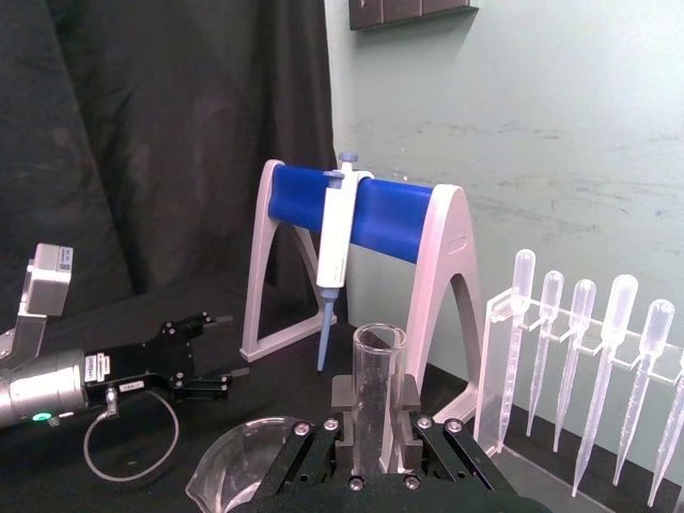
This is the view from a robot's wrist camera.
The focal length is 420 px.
From the lens, the test tube located at column 378, row 389 is about 142 millimeters away.
Depth comparison of pixel column 159, row 88 and pixel column 388, row 242: the farther is pixel column 159, row 88.
Compared with pixel column 375, row 197, pixel column 157, row 67 is farther from the lens by 316 millimeters.
In camera coordinates, pixel column 492, row 117 has a depth of 708 millimeters.
The scene depth at pixel column 196, row 480 is 280 millimeters.
Measured from the camera, pixel column 391, row 304 is 1024 millimeters away.
Taking depth into account, pixel column 492, row 117 and the test tube located at column 378, row 389 are 677 millimeters apart.
